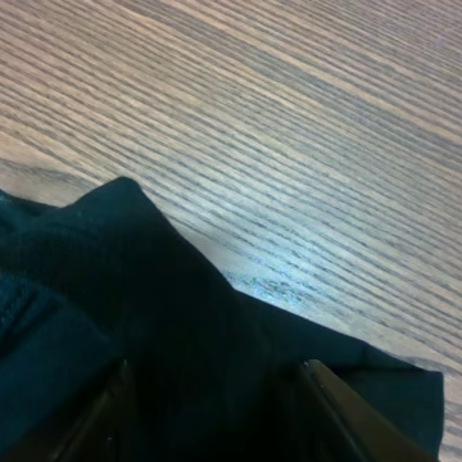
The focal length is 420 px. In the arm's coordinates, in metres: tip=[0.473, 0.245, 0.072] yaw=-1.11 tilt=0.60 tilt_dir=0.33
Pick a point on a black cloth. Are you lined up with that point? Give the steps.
Black cloth: at (39, 290)
Spot straight below the gripper: (209, 374)
Error right in the picture ≈ -0.040 m
Error up in the picture ≈ 0.020 m
Picture right, in the arm's axes = (cos(yaw), sin(yaw)) = (cos(-1.11), sin(-1.11)) = (0.445, -0.896)
Picture up, in the arm's axes = (-sin(yaw), cos(yaw)) = (0.896, 0.445)
Move = error right × picture right + error up × picture up = -0.040 × (0.445, -0.896) + 0.020 × (0.896, 0.445) = (0.000, 0.045) m
Target = tip + move = (0.473, 0.245) + (0.000, 0.045) = (0.473, 0.290) m
Distance to move = √(0.000² + 0.045²) = 0.045 m
Lined up (within 0.02 m)? 0.045 ≥ 0.02, so no
